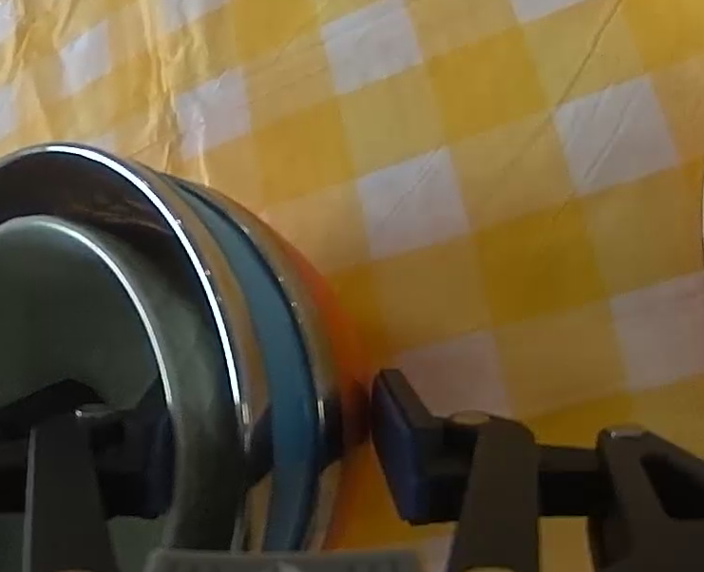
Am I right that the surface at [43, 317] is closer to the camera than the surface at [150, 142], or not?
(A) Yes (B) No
(A)
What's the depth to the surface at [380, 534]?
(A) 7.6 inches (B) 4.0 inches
(A)
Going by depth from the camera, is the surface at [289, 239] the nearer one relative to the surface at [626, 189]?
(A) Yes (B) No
(B)
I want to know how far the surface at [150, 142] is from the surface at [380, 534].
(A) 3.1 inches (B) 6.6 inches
(B)
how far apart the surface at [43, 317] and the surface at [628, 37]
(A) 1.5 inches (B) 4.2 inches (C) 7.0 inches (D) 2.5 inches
(C)
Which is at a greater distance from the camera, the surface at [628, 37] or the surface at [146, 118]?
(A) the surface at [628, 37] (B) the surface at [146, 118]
(B)
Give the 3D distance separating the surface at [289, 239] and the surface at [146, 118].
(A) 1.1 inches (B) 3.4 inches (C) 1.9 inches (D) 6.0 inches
(B)
